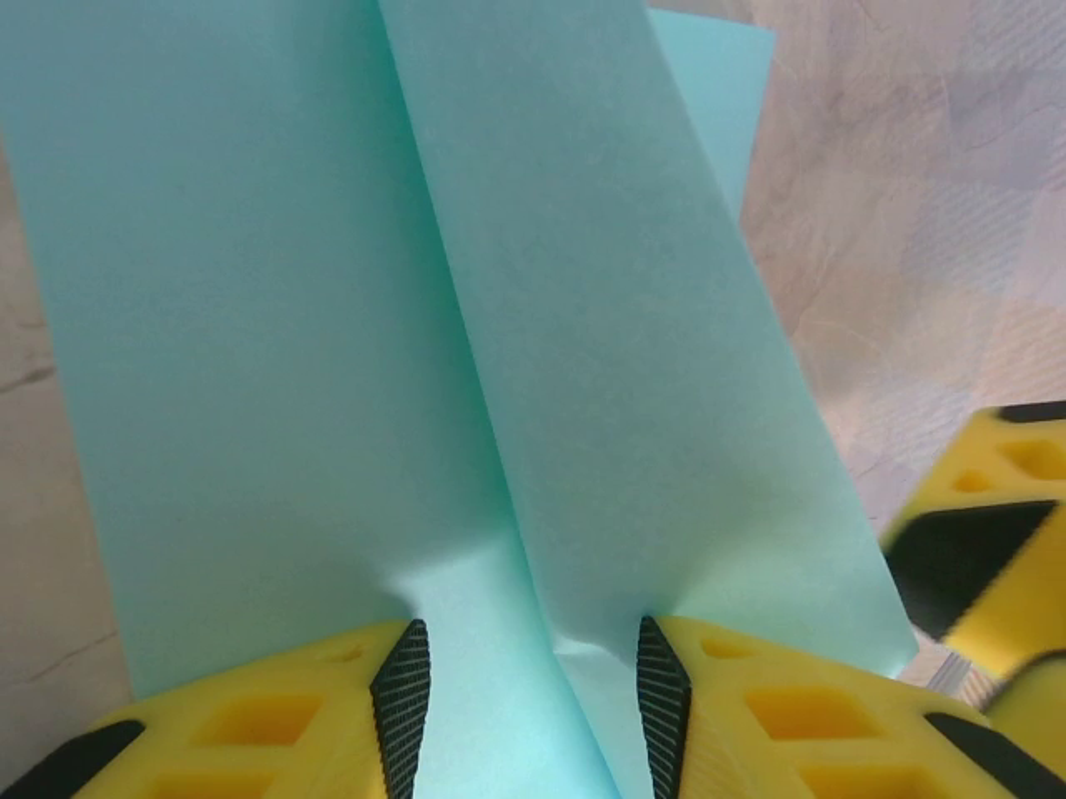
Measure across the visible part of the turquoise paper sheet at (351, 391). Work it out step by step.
True size ≈ 7.8 cm
Endpoints: (81, 455), (761, 294)
Size in the image = sqrt((761 - 81)^2 + (455 - 294)^2) = 699 px
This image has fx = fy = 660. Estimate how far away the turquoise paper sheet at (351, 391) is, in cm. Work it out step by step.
Depth = focal length * true size / size in the image = 660 * 7.8 / 699 = 7.4 cm
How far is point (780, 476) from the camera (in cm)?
9.1
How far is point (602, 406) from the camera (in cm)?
8.2
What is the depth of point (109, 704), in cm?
6.6
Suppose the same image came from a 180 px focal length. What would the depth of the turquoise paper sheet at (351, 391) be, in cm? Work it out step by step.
Depth = focal length * true size / size in the image = 180 * 7.8 / 699 = 2.0 cm
